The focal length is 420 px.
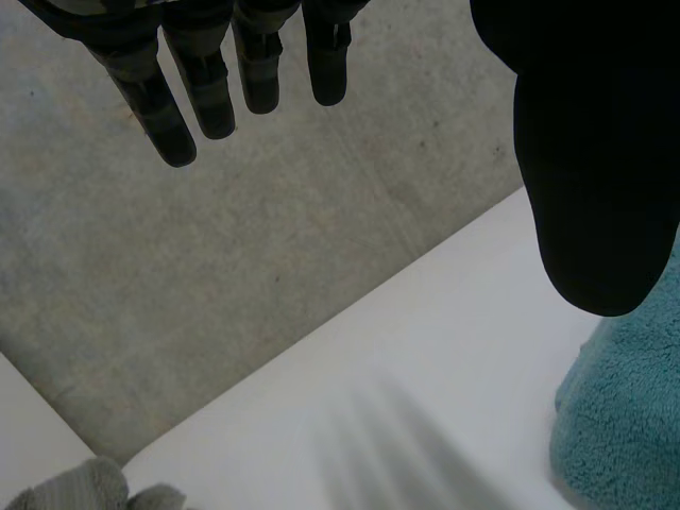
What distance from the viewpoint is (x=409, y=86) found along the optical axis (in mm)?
645

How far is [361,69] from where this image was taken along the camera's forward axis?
625mm

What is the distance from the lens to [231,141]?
0.60 m

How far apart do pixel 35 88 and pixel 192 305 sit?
1.137 feet

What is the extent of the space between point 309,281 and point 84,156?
35.4 cm

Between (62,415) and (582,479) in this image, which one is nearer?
(582,479)

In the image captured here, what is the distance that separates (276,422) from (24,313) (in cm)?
38.9

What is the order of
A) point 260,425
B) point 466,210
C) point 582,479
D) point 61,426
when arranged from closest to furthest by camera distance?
1. point 582,479
2. point 260,425
3. point 61,426
4. point 466,210

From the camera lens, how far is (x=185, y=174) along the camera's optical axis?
586 mm

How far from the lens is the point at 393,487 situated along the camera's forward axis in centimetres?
28.4

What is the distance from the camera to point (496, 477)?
0.810 ft

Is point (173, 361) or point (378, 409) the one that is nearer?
point (378, 409)

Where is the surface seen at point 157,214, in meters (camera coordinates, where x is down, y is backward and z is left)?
(-0.063, -0.585, 0.258)

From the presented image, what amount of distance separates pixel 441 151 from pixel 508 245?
0.716ft

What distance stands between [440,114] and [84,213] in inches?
21.42

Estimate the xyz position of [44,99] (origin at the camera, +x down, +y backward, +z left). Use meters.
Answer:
(-0.207, -0.536, 0.385)

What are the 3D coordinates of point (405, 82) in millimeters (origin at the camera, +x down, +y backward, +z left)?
(-273, -643, -99)

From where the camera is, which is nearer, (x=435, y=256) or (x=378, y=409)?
(x=378, y=409)

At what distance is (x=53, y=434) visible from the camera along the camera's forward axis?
54.3cm

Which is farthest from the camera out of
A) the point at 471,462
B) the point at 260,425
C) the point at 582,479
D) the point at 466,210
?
the point at 466,210

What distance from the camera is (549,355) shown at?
313mm

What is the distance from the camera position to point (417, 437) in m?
0.31

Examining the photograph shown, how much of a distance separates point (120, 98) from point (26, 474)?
1.547 ft
